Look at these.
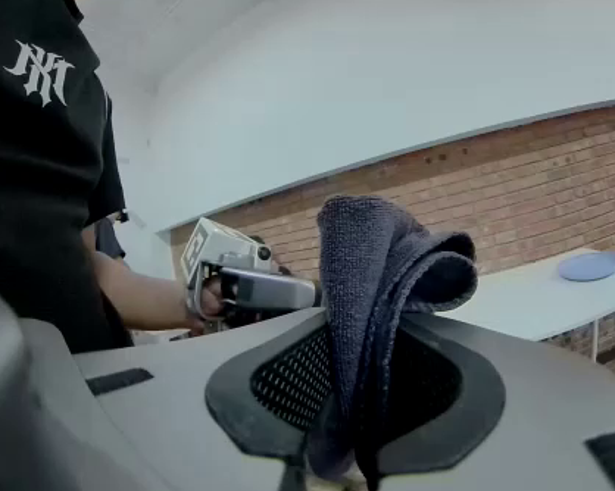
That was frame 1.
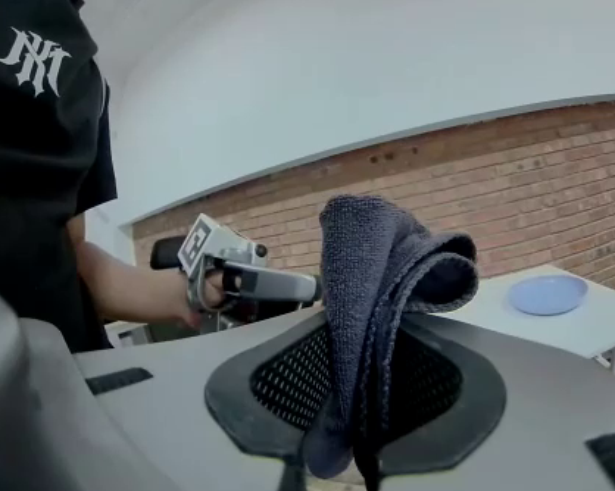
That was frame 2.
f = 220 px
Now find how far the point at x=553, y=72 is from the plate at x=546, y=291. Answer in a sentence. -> The estimated distance from the point at x=553, y=72 to the plate at x=546, y=291 is 89.9 centimeters.
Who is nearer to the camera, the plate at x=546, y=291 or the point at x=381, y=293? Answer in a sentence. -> When the plate at x=546, y=291 and the point at x=381, y=293 are compared by distance to the camera, the closer is the point at x=381, y=293.
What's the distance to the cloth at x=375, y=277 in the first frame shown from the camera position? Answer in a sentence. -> The scene depth at the cloth at x=375, y=277 in the first frame shown is 8.6 centimeters.
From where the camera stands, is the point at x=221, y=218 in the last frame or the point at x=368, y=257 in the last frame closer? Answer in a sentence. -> Between the point at x=221, y=218 in the last frame and the point at x=368, y=257 in the last frame, the lens is nearest to the point at x=368, y=257 in the last frame.
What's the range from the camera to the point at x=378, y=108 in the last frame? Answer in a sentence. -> Judging by eye, the point at x=378, y=108 in the last frame is 73.7 centimeters from the camera.
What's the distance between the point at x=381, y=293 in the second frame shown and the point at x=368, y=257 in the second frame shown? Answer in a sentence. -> A string stretched from the point at x=381, y=293 in the second frame shown to the point at x=368, y=257 in the second frame shown would measure 1.7 centimeters.
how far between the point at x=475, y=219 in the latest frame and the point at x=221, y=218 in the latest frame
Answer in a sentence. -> The segment joining the point at x=475, y=219 in the latest frame and the point at x=221, y=218 in the latest frame has a length of 134.6 centimeters.
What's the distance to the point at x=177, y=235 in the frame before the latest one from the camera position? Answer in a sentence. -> Measured from the camera, the point at x=177, y=235 in the frame before the latest one is 193.3 centimeters away.
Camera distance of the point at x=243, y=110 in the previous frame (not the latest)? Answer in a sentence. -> The camera sees the point at x=243, y=110 in the previous frame (not the latest) at a depth of 126.8 centimeters.
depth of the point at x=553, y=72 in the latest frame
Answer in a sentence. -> The range from the camera to the point at x=553, y=72 in the latest frame is 36.6 centimeters.
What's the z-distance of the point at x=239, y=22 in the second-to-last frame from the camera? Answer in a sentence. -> Judging by eye, the point at x=239, y=22 in the second-to-last frame is 128.5 centimeters from the camera.
